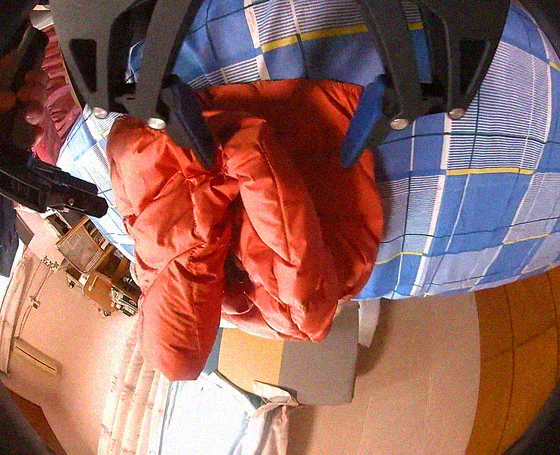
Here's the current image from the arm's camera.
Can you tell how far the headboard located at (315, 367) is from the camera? around 33.0 inches
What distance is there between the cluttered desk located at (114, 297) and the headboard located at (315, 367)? around 74.0 inches
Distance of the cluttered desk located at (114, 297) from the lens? around 60.2 inches
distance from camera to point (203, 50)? around 5.4 inches
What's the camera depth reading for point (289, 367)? around 34.5 inches
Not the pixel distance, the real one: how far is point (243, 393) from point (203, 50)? around 53.1 inches
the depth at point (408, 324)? around 41.6 inches
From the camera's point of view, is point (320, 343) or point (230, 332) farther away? point (230, 332)
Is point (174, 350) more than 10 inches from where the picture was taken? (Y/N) N
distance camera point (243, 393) around 35.4 inches
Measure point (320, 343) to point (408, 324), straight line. around 24.8 inches
